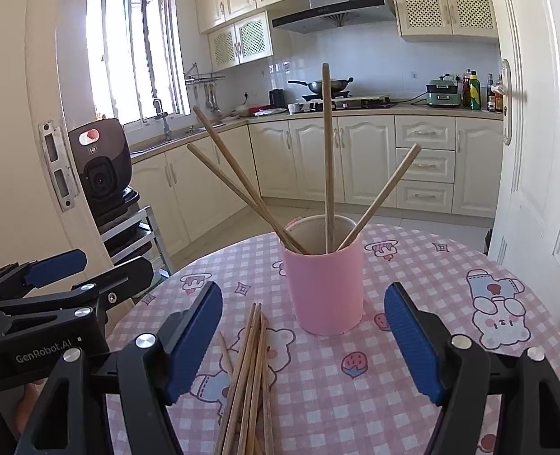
Pixel (x=192, y=94) closer than the black appliance located at (x=100, y=169)? No.
Find the distance between pixel (x=251, y=113) and the camera. No need to be exact. 256 centimeters.
Relative to pixel (x=330, y=270), how far back does pixel (x=374, y=34) sit? No need to be exact. 151 centimeters.
How far is pixel (x=146, y=3) from where the picture was taken? No need to be exact. 170 centimeters.
Judging by depth only, is pixel (x=341, y=447) nearer to the viewer than pixel (x=172, y=42)? Yes.
Could you tell me how far apart pixel (x=374, y=34) and the black appliance located at (x=100, y=169) really are? No need to be exact. 214 centimeters.
